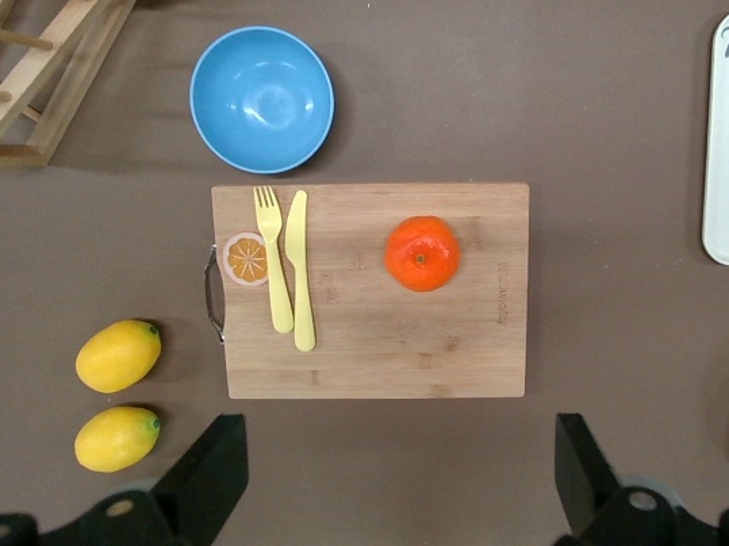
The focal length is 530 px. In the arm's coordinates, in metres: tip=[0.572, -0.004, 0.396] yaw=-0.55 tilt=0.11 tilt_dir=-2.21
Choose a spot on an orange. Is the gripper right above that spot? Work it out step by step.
Orange: pixel (424, 254)
Where the gripper would land: (428, 219)
Error right in the image ≈ -0.005 m
Error up in the image ≈ -0.028 m
Image right, in the arm's axes = (cos(yaw), sin(yaw)) = (cos(-0.55), sin(-0.55)) = (0.853, -0.523)
Image up, in the arm's axes = (-sin(yaw), cos(yaw)) = (0.523, 0.853)
Move = error right × image right + error up × image up = -0.005 × (0.853, -0.523) + (-0.028) × (0.523, 0.853) = (-0.019, -0.021) m
Goal = tip + move = (0.572, -0.004) + (-0.019, -0.021) = (0.553, -0.025) m
Length of the move = √((-0.019)² + (-0.021)²) = 0.028 m
Lined up (within 0.02 m)? 0.028 ≥ 0.02, so no
